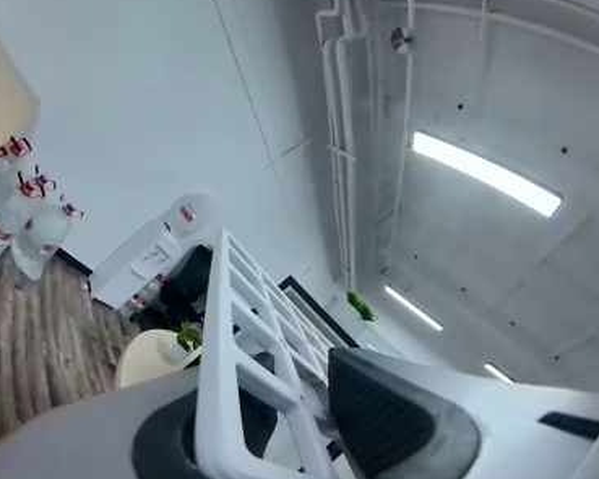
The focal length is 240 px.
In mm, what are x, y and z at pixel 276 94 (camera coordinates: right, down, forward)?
(-233, -1476, 2271)

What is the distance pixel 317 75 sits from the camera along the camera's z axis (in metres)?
2.430

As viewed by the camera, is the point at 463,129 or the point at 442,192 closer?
the point at 463,129

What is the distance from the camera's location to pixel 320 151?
3160 millimetres

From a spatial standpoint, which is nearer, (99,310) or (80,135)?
(80,135)

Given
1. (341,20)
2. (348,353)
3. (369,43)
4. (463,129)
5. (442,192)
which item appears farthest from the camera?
(442,192)

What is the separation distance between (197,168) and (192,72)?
2.741 feet

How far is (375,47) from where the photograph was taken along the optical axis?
1.939m

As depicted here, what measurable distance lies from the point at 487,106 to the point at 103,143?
11.004ft

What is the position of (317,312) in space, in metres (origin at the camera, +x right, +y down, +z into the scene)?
(0.050, 0.204, 0.667)

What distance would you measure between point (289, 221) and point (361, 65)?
2173mm

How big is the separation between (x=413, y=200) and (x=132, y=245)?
377.5 centimetres

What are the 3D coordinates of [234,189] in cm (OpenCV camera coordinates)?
(-69.7, -54.0, 254.7)

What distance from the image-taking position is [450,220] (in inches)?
130.17

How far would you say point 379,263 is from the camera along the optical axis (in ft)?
17.236

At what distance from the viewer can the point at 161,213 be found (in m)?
2.091

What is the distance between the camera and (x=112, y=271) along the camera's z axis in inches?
71.28

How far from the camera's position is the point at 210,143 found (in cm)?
208.2

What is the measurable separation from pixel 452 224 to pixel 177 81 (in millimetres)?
3828

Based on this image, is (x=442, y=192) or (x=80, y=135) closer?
(x=80, y=135)

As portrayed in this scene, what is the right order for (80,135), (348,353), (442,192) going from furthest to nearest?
(442,192) > (80,135) > (348,353)

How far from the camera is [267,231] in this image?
327.9cm

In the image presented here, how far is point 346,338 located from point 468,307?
473.8cm
